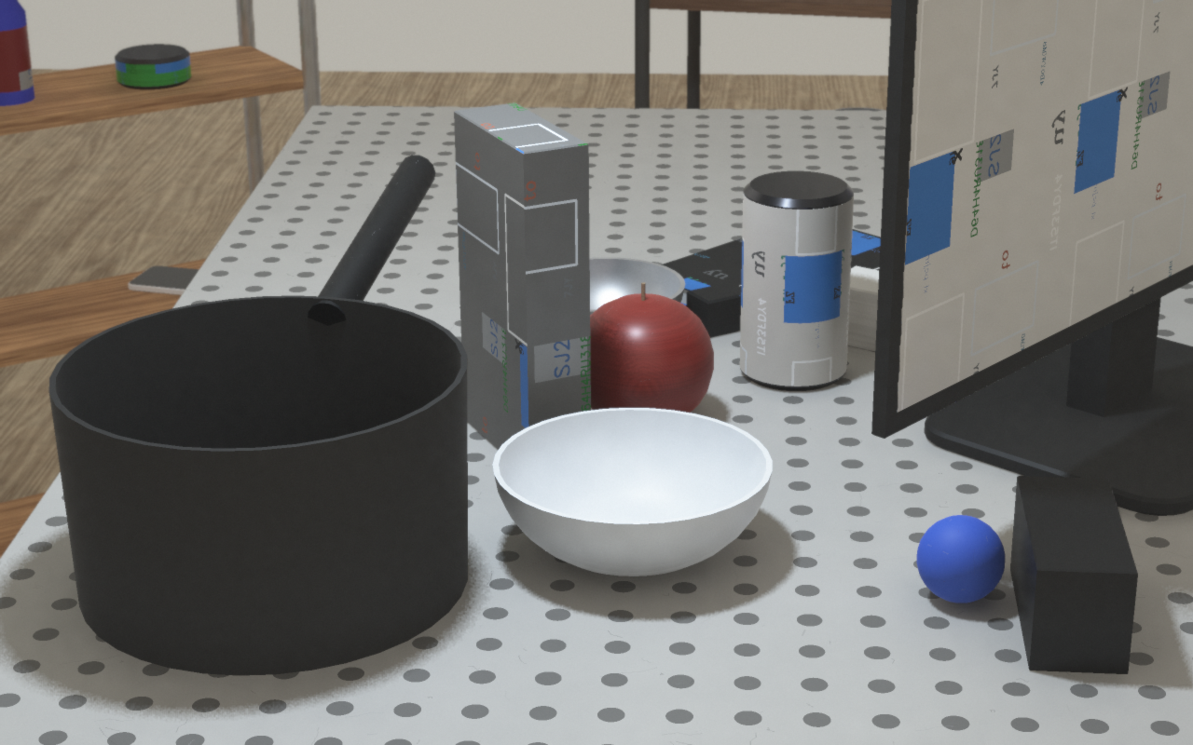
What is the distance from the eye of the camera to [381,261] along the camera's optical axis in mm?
1173

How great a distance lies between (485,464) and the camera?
1202mm

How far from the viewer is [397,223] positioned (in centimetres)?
120.0

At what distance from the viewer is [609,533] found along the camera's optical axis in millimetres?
1024

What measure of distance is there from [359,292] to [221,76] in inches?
55.67

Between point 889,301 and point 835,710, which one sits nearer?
point 835,710

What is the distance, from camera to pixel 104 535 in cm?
98.4

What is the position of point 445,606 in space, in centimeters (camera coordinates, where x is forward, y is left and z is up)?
(103.6, 7.4, -11.4)

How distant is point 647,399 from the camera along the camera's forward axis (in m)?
1.21

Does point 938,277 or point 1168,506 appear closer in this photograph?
point 938,277

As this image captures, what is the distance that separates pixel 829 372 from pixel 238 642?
0.46 m

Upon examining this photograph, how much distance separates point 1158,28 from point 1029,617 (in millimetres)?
349

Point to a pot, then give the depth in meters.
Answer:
(271, 515), 0.954 meters

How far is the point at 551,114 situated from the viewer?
1893mm

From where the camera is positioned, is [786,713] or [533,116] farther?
[533,116]

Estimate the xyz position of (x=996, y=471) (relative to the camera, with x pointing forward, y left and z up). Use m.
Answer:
(1.188, -0.223, -0.055)

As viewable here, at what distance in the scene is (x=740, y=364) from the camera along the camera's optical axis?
4.326 ft

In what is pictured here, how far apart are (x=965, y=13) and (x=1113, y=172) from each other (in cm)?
19.0
